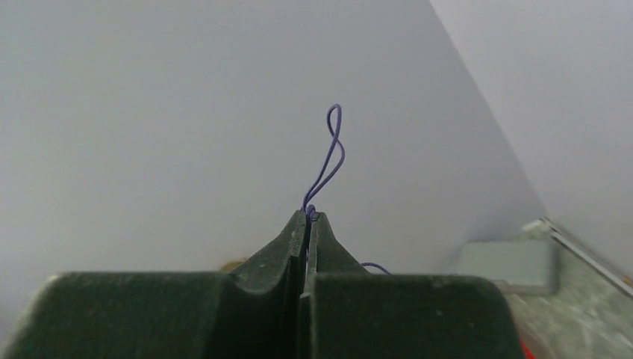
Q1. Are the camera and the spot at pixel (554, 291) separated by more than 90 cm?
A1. No

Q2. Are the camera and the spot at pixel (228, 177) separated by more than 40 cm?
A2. Yes

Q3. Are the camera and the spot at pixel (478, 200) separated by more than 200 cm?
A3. No

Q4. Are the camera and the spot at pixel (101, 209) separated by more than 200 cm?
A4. No

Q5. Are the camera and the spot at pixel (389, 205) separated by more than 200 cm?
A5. No

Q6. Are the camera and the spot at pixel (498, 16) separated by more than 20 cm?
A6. Yes

